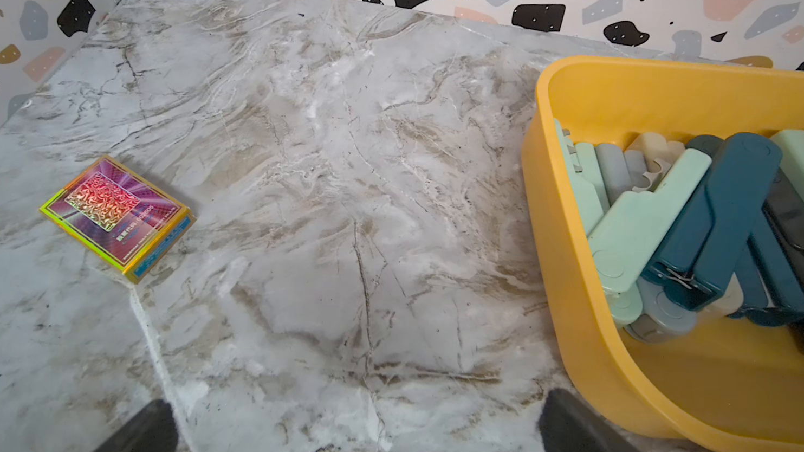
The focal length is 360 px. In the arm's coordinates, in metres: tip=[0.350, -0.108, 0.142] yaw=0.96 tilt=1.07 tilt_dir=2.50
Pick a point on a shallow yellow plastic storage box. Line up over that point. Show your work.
Shallow yellow plastic storage box: at (727, 386)
Where the gripper would land: (338, 447)
Gap right in the image ≈ 0.238 m
Gap up in the image ≈ 0.030 m
Image right, in the arm's axes = (cos(yaw), sin(yaw)) = (cos(0.96), sin(0.96)) = (0.574, 0.819)
Image up, in the arm's axes = (-sin(yaw), cos(yaw)) = (-0.819, 0.574)
Move = gap right * image right + gap up * image up = 0.238 * (0.574, 0.819) + 0.030 * (-0.819, 0.574) = (0.112, 0.212) m
New position = tip + move = (0.350, -0.108) + (0.112, 0.212) = (0.462, 0.104) m
Distance to move = sqrt(0.112^2 + 0.212^2) = 0.240 m
Lined up to begin with (within 0.02 m)? 0.240 >= 0.02, so no
